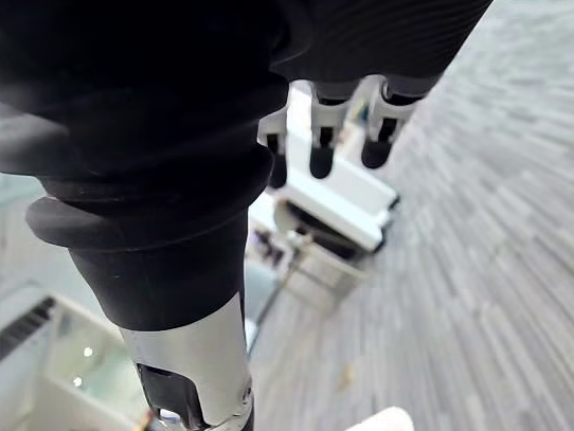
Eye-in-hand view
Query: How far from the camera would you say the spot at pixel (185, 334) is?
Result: 6.6 centimeters
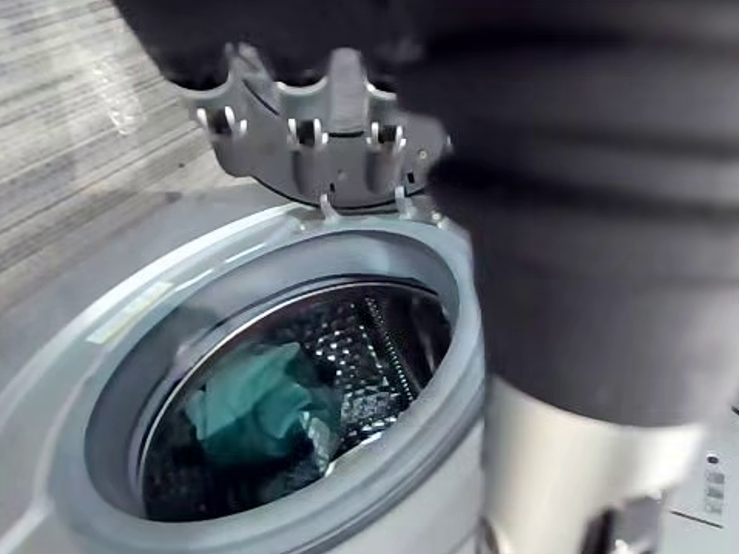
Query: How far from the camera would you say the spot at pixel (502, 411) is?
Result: 7.5 centimeters
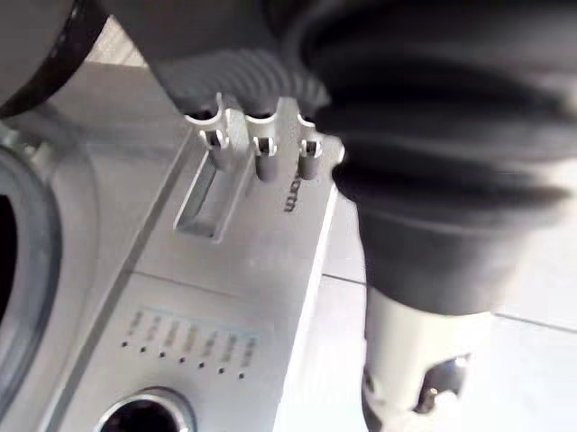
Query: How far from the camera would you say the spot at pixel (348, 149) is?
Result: 6.4 centimeters
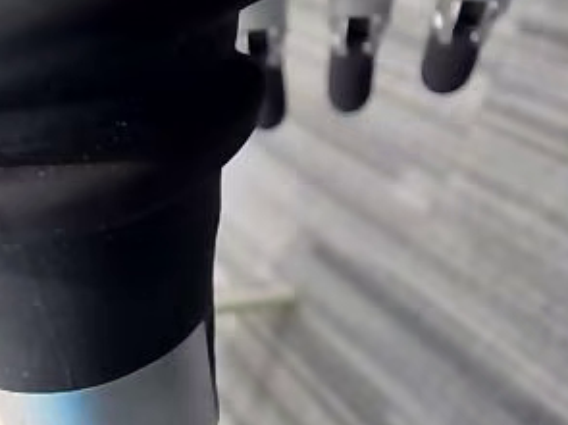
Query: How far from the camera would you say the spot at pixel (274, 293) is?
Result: 72.8 centimeters
